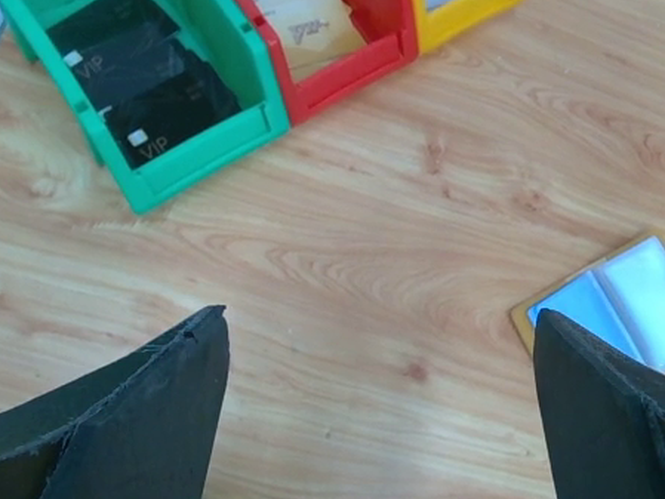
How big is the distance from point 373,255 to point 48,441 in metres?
0.403

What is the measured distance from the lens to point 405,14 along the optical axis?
462mm

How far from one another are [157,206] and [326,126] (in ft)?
0.452

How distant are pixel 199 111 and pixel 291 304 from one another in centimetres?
15.3

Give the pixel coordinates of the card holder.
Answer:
(528, 316)

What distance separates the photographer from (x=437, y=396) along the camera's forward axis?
17.80 inches

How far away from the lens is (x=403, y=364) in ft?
1.487

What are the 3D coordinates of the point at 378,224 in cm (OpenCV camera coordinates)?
(3.5, -1.9, 47.8)

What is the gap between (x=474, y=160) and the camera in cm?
50.8

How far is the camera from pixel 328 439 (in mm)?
431

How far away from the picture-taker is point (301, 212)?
1.538 feet

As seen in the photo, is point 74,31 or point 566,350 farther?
point 74,31

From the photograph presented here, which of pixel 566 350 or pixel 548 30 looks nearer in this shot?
pixel 566 350

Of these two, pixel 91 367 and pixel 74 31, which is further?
pixel 74 31

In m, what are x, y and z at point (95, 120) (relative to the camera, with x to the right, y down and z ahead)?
(-0.135, -0.074, 0.377)

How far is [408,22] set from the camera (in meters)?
0.466

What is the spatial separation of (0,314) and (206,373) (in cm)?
33.7

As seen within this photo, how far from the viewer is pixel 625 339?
484 mm
